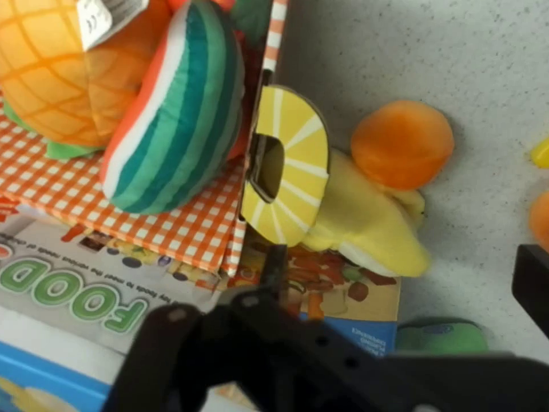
Width-wise, the orange seen at (402,143) comes in at 5 centimetres.
The camera is separated from the orange seen at (402,143) by 24 centimetres.
